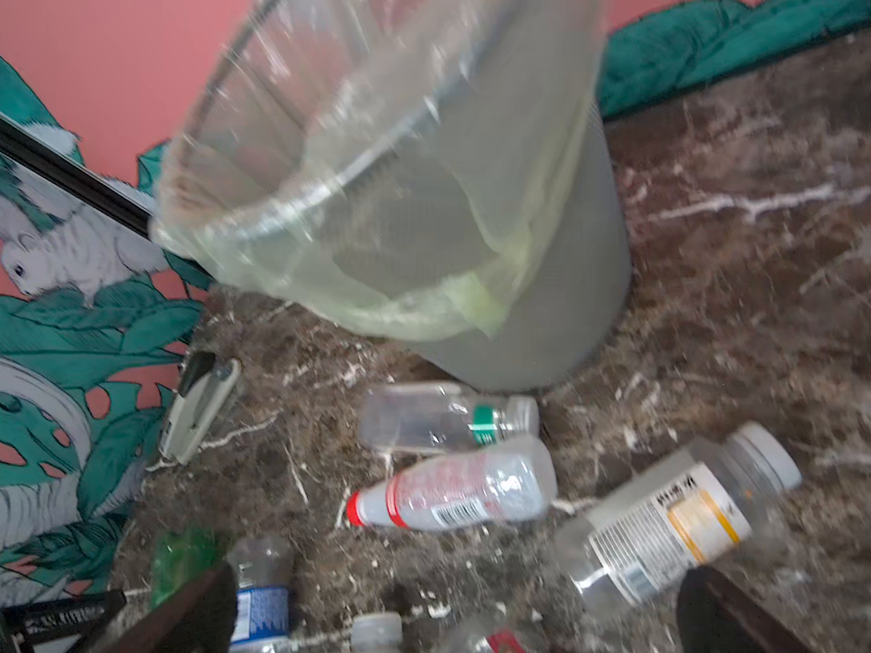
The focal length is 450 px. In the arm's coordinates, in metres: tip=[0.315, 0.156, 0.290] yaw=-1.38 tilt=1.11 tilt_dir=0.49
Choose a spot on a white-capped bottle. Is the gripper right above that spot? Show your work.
White-capped bottle: at (676, 516)
Where the gripper would land: (659, 620)
Gap right in the picture ≈ 0.030 m
Gap up in the picture ≈ 0.049 m
Picture right, in the arm's axes = (cos(yaw), sin(yaw)) = (cos(-1.38), sin(-1.38)) = (0.190, -0.982)
Picture up, in the arm's axes = (-sin(yaw), cos(yaw)) = (0.982, 0.190)
Move = gap right * picture right + gap up * picture up = 0.030 * (0.190, -0.982) + 0.049 * (0.982, 0.190) = (0.054, -0.020) m
Goal = tip + move = (0.315, 0.156) + (0.054, -0.020) = (0.369, 0.136) m
Length of the move = sqrt(0.054^2 + (-0.020)^2) = 0.058 m
Lined up (within 0.02 m)? 0.058 >= 0.02, so no
